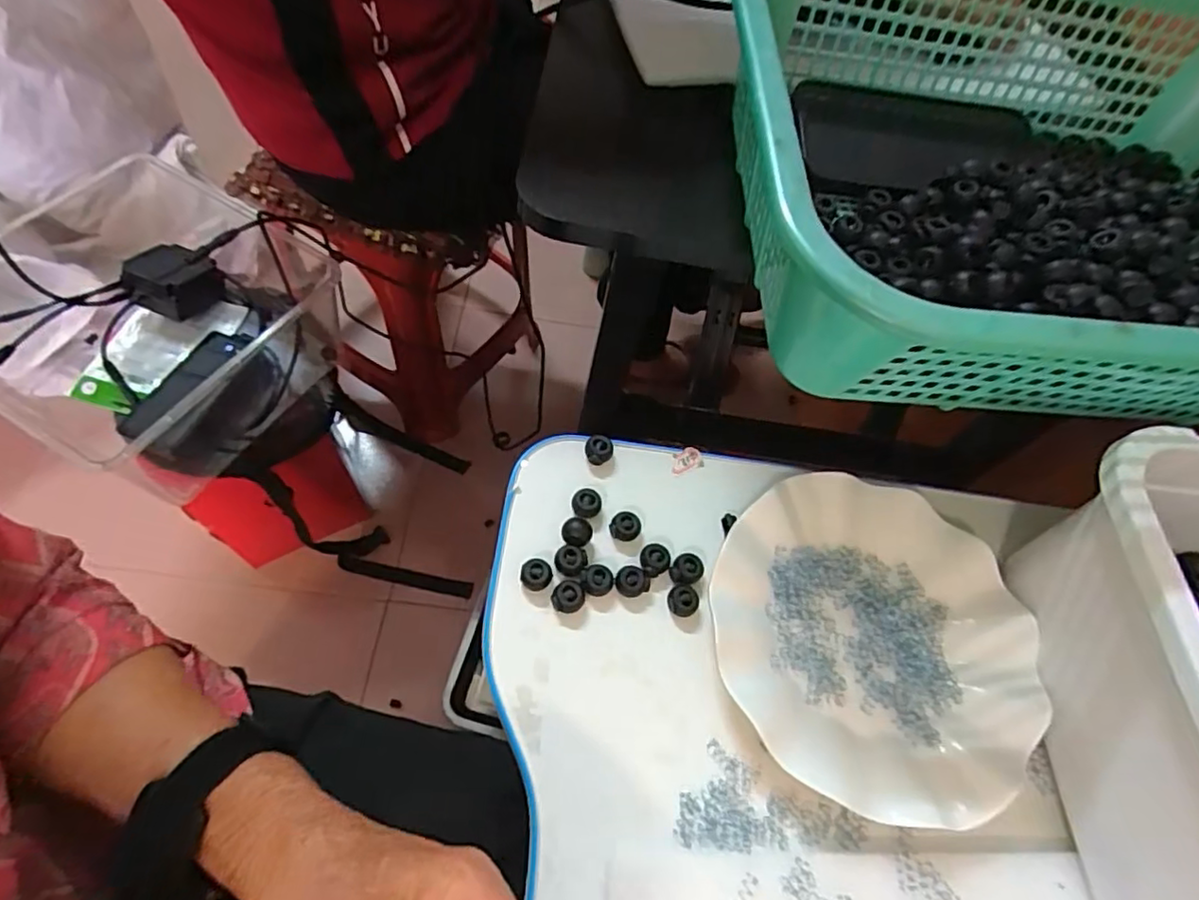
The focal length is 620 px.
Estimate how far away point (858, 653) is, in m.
0.34
